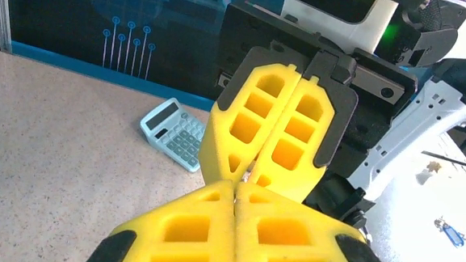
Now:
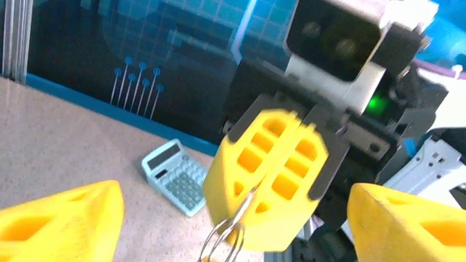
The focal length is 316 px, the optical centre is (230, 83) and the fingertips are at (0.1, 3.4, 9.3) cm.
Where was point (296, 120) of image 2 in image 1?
[296, 74]
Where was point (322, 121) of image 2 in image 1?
[326, 73]
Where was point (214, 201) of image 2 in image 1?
[210, 176]
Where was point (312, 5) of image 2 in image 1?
out of view
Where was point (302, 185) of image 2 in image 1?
[306, 151]
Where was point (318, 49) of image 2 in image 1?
out of view
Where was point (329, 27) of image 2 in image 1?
out of view
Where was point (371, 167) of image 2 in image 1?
[384, 114]
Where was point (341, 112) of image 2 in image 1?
[348, 56]
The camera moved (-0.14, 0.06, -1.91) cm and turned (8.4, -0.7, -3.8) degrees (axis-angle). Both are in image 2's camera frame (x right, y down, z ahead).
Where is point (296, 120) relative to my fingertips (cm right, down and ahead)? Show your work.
In image 1: (296, 74)
Lens distortion: small
Corrected for the turn = (296, 74) rotated by (-8.4, 0.7, 3.8) degrees = (299, 125)
Shift in y = 125 − 120 = 5 px, too small to triangulate
Estimated depth ≈ 15.8 cm
Right of the camera = (x − centre x) × depth ÷ focal length = (296 − 230) × 15.8 ÷ 316 = 3.3 cm
Down from the camera = (y − centre y) × depth ÷ focal length = (120 − 83) × 15.8 ÷ 316 = 1.9 cm
From the fingertips = (right, down, depth) − fingertips = (3.3, 1.9, 15.8) − (0.1, 3.4, 9.3) = (3.2, -1.5, 6.5) cm
Would closing now pinch that exact spot? no
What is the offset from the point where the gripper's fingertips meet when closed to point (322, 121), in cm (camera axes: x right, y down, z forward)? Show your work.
In image 1: (326, 73)
Lens distortion: small
Corrected for the turn = (326, 73) rotated by (-8.4, 0.7, 3.8) degrees = (330, 126)
Shift in x = 330 − 322 = 8 px, too small to triangulate
Estimated depth ≈ 16.1 cm
Right of the camera = (x − centre x) × depth ÷ focal length = (322 − 230) × 16.1 ÷ 316 = 4.7 cm
Down from the camera = (y − centre y) × depth ÷ focal length = (121 − 83) × 16.1 ÷ 316 = 1.9 cm
From the fingertips = (right, down, depth) − fingertips = (4.7, 1.9, 16.1) − (0.1, 3.4, 9.3) = (4.6, -1.5, 6.8) cm
Would closing now pinch that exact spot? no
